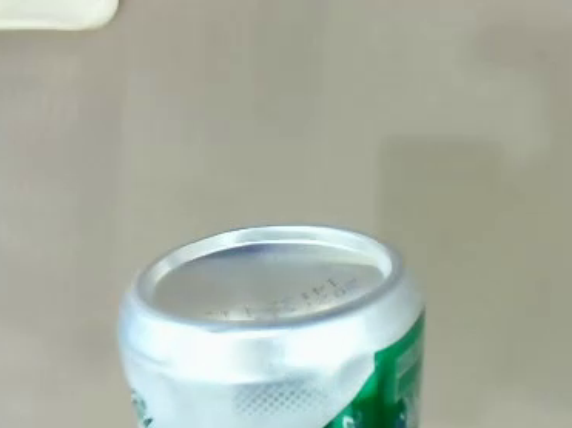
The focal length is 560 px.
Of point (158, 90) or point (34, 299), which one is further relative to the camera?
point (34, 299)

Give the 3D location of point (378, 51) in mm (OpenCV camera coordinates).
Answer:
(39, -70, 229)

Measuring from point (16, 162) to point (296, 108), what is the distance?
0.605 feet

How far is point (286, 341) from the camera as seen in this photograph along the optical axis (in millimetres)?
82

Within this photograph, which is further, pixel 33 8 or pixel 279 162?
pixel 33 8

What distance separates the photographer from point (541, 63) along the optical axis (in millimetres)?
206

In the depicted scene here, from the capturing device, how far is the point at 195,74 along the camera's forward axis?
262 mm

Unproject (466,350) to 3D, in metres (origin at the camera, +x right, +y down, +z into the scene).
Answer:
(0.084, 0.062, 0.242)

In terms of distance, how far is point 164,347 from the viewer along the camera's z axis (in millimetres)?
85

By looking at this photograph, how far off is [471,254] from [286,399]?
0.561 feet

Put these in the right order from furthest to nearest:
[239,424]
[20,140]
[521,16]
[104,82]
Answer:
[20,140] → [104,82] → [521,16] → [239,424]

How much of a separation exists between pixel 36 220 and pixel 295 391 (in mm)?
284

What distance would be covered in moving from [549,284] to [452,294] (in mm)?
44

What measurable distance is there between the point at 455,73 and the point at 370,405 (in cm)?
17.2

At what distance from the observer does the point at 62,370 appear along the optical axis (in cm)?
34.1

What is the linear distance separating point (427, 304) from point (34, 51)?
0.256 m

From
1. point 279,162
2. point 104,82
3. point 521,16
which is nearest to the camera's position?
point 521,16

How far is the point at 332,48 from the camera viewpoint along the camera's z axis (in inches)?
9.30

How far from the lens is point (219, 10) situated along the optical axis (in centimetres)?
25.1

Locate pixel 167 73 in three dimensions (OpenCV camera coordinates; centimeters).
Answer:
(-5.9, -7.1, 26.7)

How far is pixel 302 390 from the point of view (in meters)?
0.082

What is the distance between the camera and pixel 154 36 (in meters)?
0.265

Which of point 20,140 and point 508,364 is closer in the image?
point 508,364
